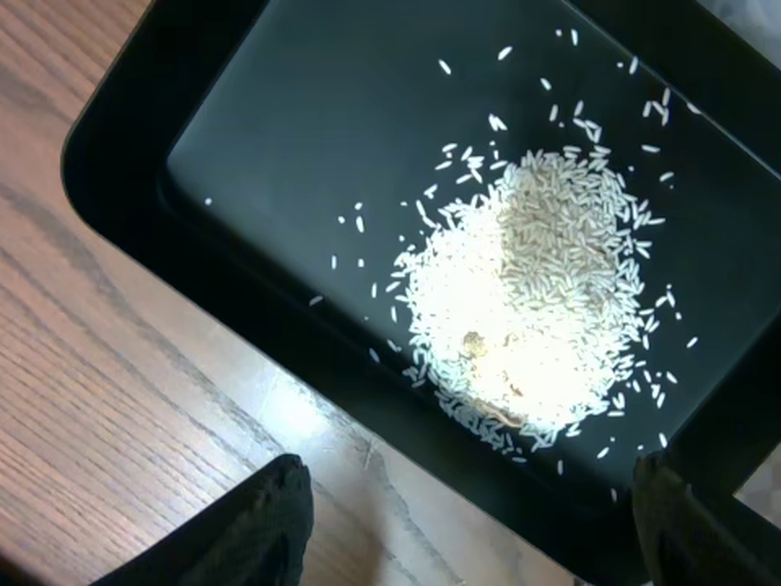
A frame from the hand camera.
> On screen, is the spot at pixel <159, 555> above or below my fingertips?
below
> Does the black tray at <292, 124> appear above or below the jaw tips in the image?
above
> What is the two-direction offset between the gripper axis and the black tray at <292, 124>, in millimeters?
left: 73, up: 39
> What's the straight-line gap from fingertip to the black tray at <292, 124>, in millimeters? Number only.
177
